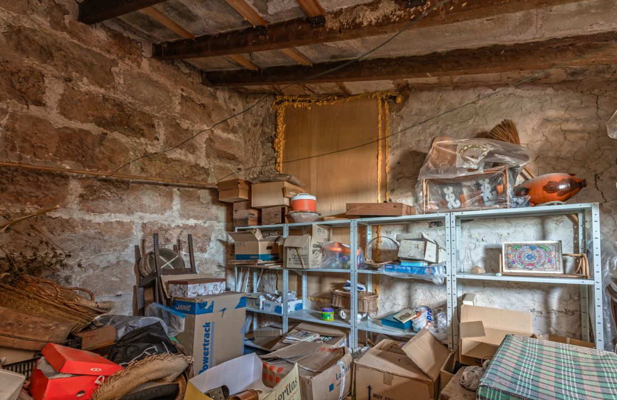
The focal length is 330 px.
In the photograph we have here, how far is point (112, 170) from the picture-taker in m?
2.38

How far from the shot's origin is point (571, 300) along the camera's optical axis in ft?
6.29

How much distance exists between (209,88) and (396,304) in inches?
101

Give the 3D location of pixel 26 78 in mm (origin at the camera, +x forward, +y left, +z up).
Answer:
(2018, 1732, 747)

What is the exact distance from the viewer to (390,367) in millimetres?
1812

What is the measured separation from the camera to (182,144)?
2.89 meters

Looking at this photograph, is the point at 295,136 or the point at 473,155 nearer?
the point at 473,155

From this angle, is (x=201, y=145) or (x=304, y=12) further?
(x=201, y=145)

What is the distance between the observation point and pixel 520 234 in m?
2.09

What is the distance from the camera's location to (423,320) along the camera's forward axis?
85.0 inches

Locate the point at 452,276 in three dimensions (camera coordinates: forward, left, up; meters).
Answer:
(1.98, -0.87, -0.46)

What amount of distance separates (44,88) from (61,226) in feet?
2.93

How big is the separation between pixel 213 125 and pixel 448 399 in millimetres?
2838

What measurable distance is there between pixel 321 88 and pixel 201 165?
4.26 feet

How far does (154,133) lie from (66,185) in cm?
78

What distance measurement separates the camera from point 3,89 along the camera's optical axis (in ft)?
6.31

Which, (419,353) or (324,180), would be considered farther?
(324,180)

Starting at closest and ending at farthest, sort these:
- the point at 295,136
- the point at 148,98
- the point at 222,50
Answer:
the point at 222,50 → the point at 148,98 → the point at 295,136

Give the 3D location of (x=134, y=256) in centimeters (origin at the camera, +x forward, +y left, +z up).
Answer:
(249, 132, -43)

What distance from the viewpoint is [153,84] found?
8.89ft

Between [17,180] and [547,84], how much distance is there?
332 cm

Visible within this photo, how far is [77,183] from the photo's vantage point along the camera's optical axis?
2197mm

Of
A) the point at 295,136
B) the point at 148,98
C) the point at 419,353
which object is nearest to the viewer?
the point at 419,353
